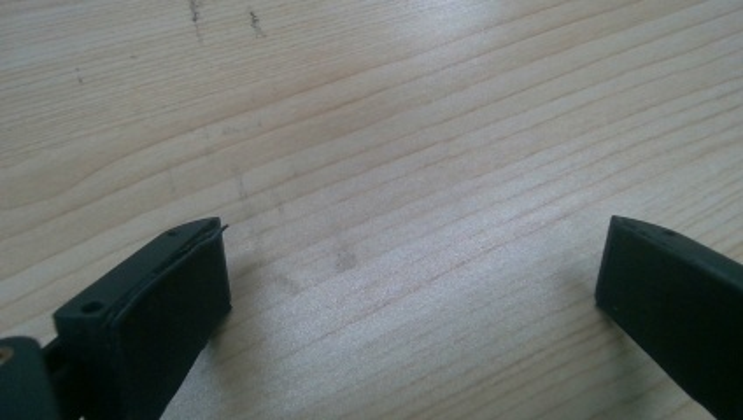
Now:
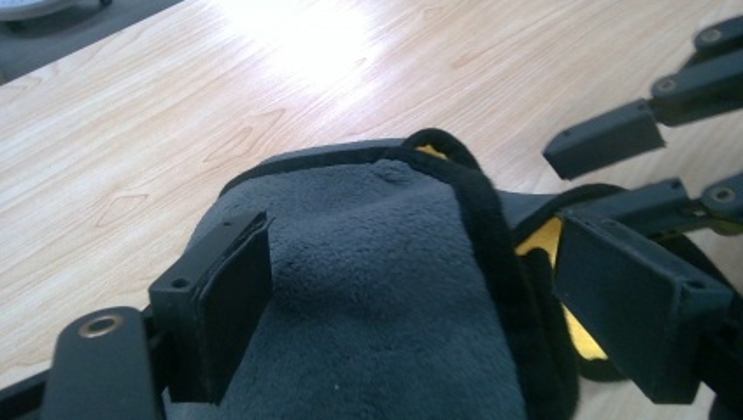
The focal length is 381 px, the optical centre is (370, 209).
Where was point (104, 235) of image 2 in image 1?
out of view
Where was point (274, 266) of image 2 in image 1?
on the gripper
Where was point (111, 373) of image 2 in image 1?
on the gripper
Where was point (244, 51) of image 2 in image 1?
out of view
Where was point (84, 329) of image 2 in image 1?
on the gripper
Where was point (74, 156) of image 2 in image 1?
out of view
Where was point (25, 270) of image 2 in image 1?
out of view
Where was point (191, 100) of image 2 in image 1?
out of view
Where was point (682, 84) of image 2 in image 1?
out of view
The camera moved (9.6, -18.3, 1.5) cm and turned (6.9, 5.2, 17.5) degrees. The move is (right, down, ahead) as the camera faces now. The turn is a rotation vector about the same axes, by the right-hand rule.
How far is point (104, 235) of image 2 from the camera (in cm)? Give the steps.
Match in image 1: out of view, so can't triangulate
Depth ~ 21.0 cm
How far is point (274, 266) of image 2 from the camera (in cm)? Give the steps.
Match in image 1: it moves with the camera, so can't triangulate
Depth ~ 9.6 cm
